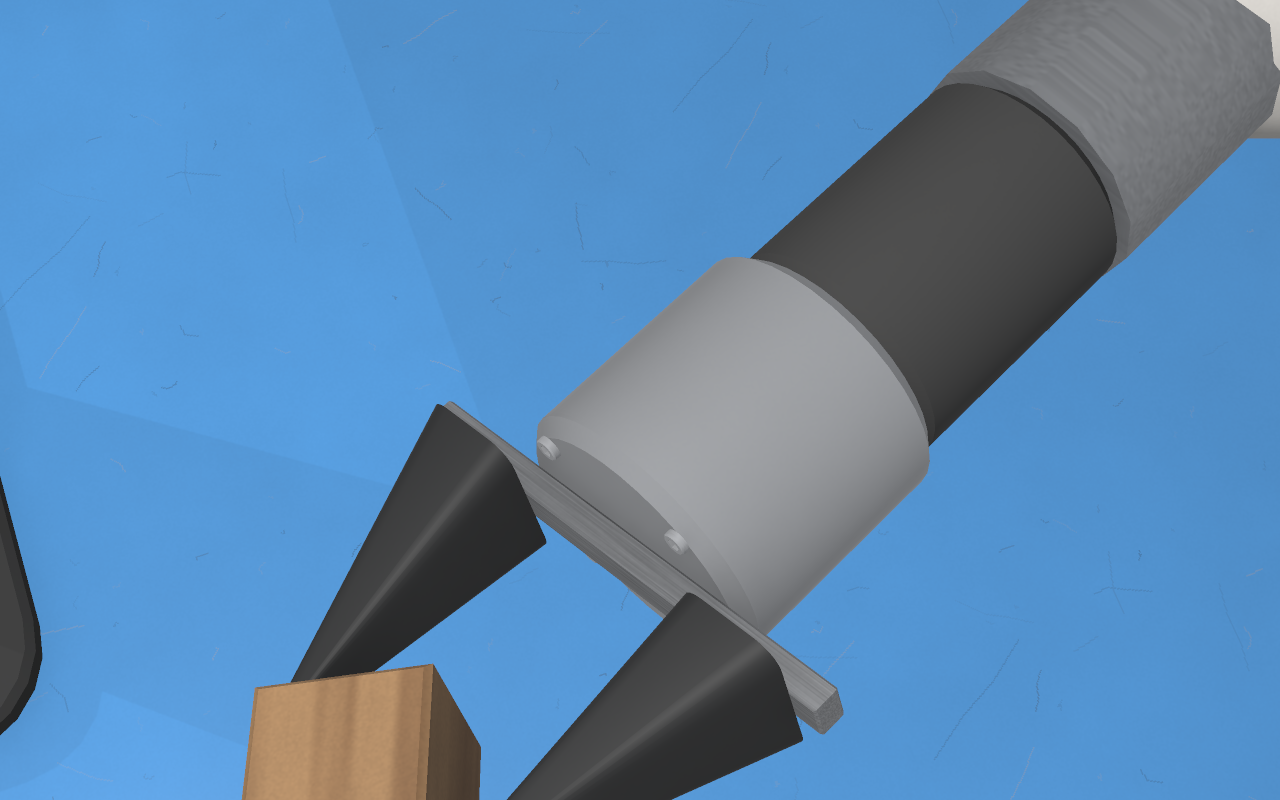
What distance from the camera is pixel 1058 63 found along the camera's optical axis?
0.39 meters

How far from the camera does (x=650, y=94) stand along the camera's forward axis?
556mm

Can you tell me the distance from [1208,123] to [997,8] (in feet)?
0.57

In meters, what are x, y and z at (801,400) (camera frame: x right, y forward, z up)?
(0.029, 0.361, 0.000)

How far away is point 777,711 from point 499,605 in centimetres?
16.3

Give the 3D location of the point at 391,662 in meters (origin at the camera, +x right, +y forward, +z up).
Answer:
(-0.060, 0.496, -0.064)

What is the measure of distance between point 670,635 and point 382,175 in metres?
0.24

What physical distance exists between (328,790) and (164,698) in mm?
165

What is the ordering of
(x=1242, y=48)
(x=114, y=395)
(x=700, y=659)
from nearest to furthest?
(x=700, y=659)
(x=1242, y=48)
(x=114, y=395)

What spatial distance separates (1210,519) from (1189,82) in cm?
14.9

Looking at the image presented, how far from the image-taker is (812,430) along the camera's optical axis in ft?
1.18

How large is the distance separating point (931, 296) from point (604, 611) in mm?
157

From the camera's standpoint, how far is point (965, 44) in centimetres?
56.2

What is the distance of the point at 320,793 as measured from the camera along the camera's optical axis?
1.117ft

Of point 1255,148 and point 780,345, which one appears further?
point 1255,148

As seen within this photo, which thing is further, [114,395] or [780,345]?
[114,395]

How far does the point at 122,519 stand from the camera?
51.0 centimetres

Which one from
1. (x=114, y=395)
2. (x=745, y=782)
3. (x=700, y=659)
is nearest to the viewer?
(x=700, y=659)

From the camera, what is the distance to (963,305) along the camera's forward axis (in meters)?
0.38

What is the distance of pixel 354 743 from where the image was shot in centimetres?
34.5

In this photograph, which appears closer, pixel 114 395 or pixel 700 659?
pixel 700 659

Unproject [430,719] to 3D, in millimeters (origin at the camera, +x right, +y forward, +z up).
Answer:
(-36, 346, -54)

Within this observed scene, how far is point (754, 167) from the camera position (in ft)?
1.80
